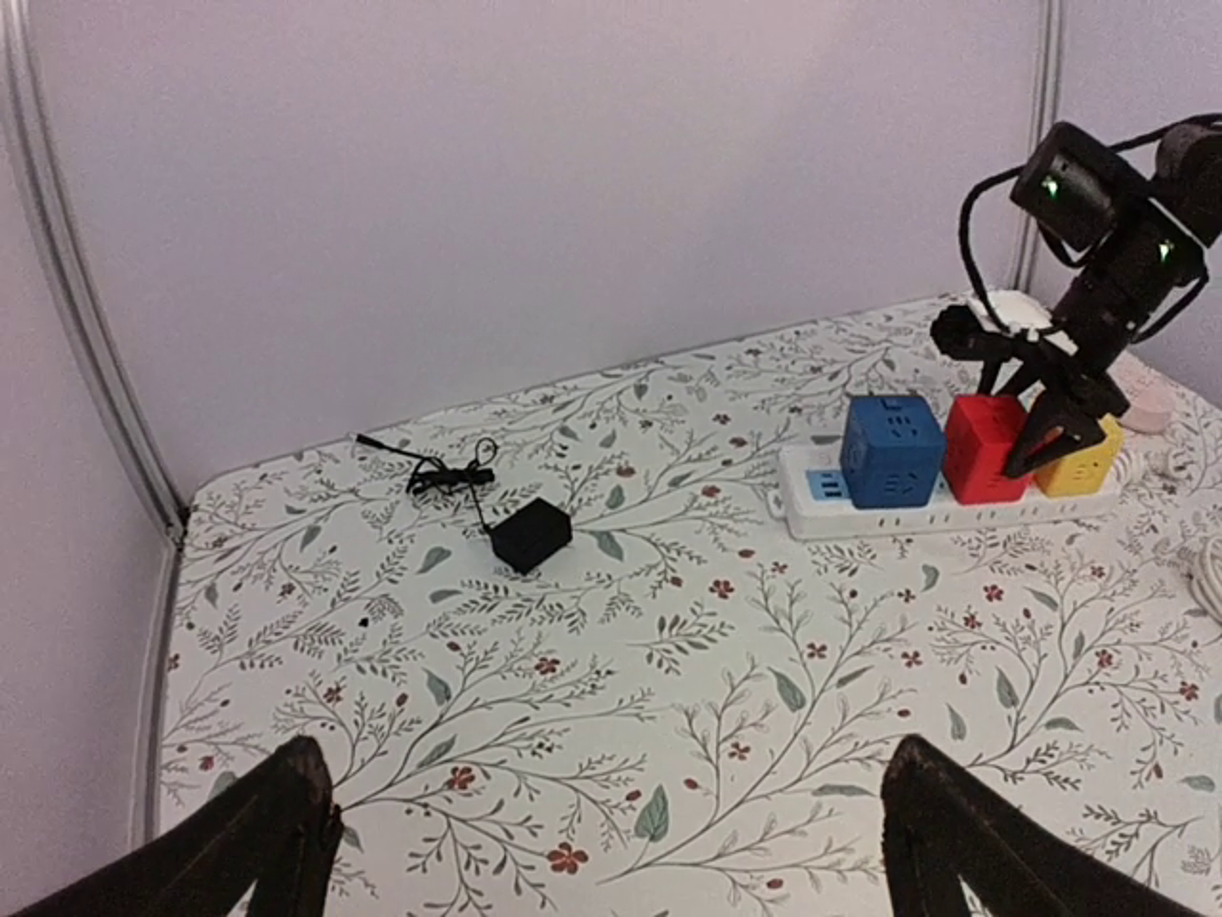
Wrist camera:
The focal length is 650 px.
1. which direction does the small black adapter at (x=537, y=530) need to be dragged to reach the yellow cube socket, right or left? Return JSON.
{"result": "right"}
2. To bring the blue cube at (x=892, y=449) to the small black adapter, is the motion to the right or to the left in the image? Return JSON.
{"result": "left"}
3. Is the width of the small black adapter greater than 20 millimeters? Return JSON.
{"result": true}
